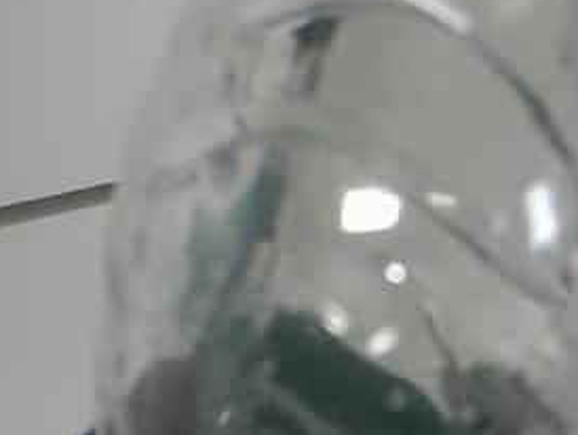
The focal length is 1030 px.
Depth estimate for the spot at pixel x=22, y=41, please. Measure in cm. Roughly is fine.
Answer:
40 centimeters
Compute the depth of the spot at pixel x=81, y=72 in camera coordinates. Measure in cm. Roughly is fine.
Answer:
42 centimeters
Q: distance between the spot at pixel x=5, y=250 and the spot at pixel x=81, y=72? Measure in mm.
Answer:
75 millimeters
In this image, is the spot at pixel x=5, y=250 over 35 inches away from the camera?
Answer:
no
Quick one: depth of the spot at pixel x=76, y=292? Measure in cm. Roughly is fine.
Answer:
43 centimeters
